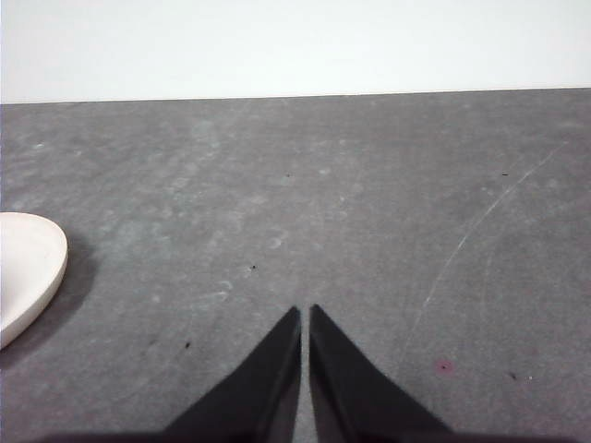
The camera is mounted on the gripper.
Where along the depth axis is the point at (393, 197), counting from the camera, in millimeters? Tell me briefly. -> Somewhere near 412 mm.
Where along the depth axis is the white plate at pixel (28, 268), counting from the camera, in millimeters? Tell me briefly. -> Somewhere near 326 mm.
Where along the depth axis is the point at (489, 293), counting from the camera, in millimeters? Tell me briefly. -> Somewhere near 293 mm.
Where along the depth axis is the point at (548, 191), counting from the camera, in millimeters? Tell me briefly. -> Somewhere near 403 mm.
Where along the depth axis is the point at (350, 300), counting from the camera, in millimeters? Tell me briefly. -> Somewhere near 295 mm.
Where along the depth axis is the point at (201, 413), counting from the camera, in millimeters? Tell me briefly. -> Somewhere near 71 mm.
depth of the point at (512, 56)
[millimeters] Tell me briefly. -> Estimated at 643 mm.
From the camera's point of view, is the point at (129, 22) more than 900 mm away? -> no
